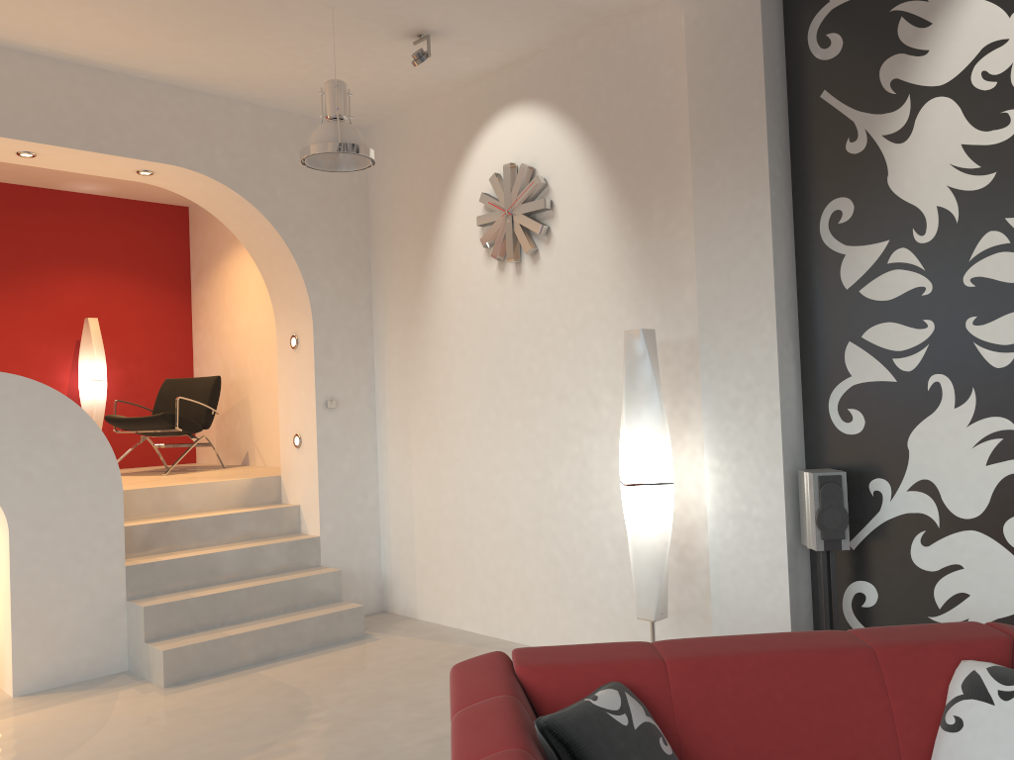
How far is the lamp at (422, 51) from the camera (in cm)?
484.0
